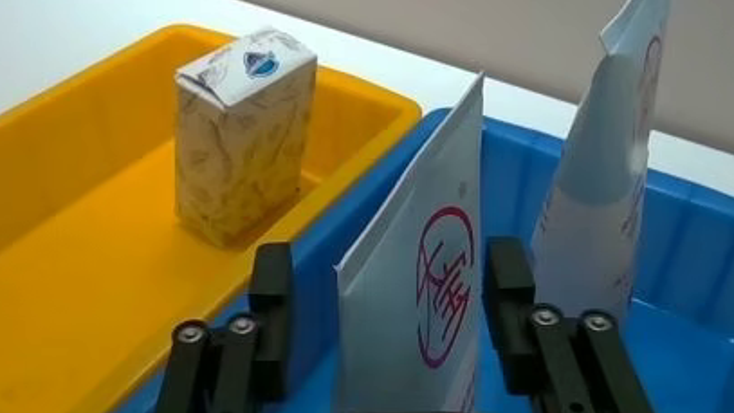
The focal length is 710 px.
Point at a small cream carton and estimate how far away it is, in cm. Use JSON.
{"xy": [244, 96], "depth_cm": 29.1}
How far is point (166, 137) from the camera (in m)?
0.42
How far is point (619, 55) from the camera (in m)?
0.19
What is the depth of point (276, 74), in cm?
30.3
